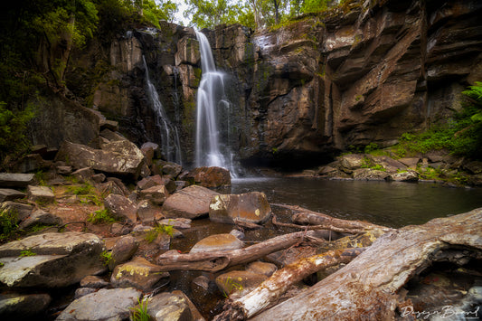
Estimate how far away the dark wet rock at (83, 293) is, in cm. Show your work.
Opposite edges: (73, 298), (97, 288)
Actual size ~ 29.8 cm
Apparent size = sqrt((97 - 73)**2 + (298 - 288)**2) = 26 px
Focal length ~ 180 px
Depth = focal length * actual size / apparent size = 180 * 29.8 / 26 = 206.3 cm
